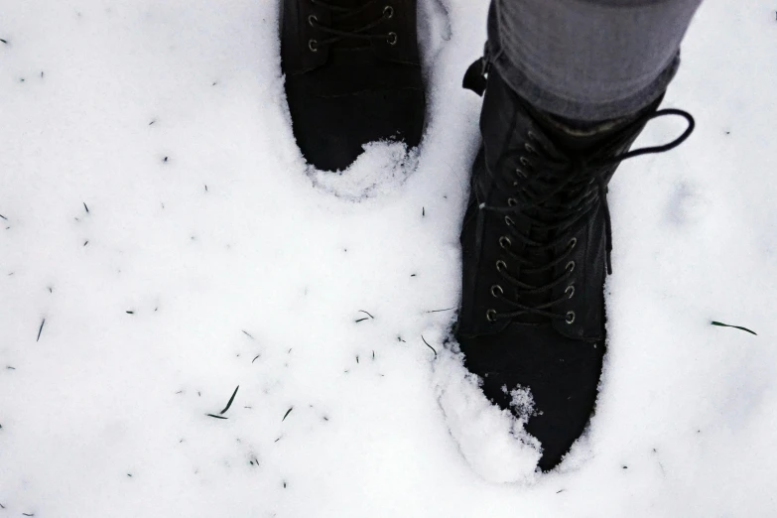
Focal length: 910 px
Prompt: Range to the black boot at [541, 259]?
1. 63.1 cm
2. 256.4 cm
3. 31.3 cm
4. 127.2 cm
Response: 1

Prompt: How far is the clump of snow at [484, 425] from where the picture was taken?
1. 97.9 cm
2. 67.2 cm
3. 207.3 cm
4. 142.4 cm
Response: 2

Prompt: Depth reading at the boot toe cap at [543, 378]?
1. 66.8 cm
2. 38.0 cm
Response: 1

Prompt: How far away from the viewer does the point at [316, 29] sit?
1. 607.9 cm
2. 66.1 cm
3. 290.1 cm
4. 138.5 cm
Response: 2

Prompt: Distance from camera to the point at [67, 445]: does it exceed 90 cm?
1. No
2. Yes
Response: 1

